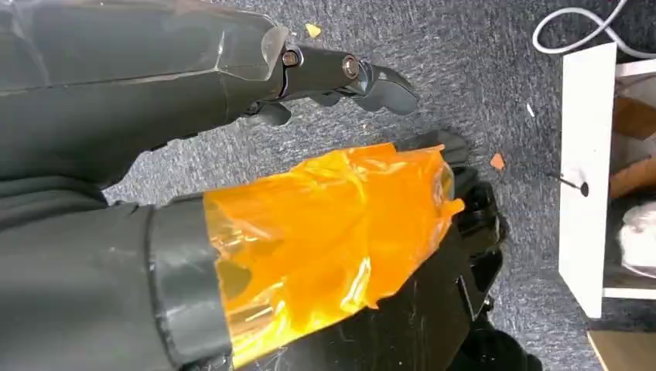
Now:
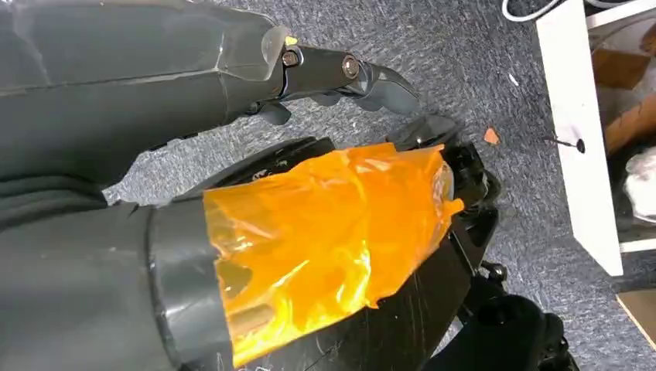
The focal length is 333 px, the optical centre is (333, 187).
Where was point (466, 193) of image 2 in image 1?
[479, 239]
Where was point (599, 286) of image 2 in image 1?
[573, 321]
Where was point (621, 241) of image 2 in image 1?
[605, 286]
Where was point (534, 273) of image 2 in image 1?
[514, 299]
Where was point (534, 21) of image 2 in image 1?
[561, 55]
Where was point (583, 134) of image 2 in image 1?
[589, 178]
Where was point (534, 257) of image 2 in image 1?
[516, 284]
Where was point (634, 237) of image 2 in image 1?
[617, 284]
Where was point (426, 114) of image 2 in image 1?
[438, 129]
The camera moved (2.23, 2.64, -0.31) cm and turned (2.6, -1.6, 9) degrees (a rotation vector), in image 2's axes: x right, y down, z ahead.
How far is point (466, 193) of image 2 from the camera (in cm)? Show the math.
Same point in image 1: (479, 239)
Lens distortion: small
With the camera's turn undone = (479, 239) rotated by (-2.6, 1.6, -9) degrees = (499, 231)
Shift in y = 231 - 193 = 38 px
Pixels from centre = 231 - 187 = 44 px
Depth = (focal length * move down - pixels from centre * move ahead) / shift = (333 * 2.64 - 44 * (-0.31)) / 38 = (879.12 - (-13.64)) / 38 = 892.76 / 38 = 23.5 cm
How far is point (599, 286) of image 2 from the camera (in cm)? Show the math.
Same point in image 1: (573, 321)
Lens distortion: small
With the camera's turn undone = (573, 321) rotated by (-2.6, 1.6, -9) degrees = (612, 300)
Shift in y = 300 - 286 = 14 px
Pixels from centre = 300 - 187 = 113 px
Depth = (focal length * move down - pixels from centre * move ahead) / shift = (333 * 2.64 - 113 * (-0.31)) / 14 = (879.12 - (-35.03)) / 14 = 914.15 / 14 = 65.3 cm
